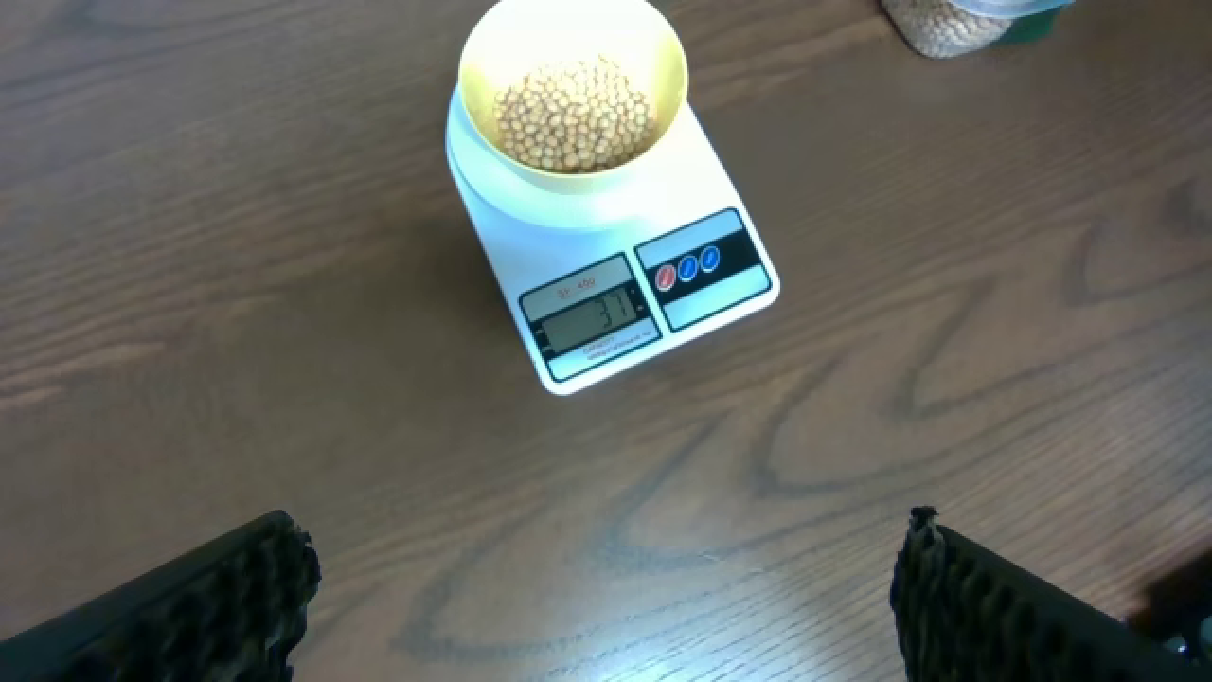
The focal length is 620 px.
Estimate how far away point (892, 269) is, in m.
0.382
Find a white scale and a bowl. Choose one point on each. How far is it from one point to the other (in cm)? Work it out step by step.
White scale: at (633, 268), depth: about 35.7 cm
Bowl: at (533, 35), depth: about 34.4 cm
Offset in the image plane: about 14.2 cm
Depth offset = 35.7 - 34.4 = 1.3 cm
Total distance = sqrt(offset in the image plane^2 + depth offset^2) = sqrt(14.2^2 + 1.3^2) = 14.3 cm
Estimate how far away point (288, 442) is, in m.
0.349
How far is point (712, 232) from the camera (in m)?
0.364
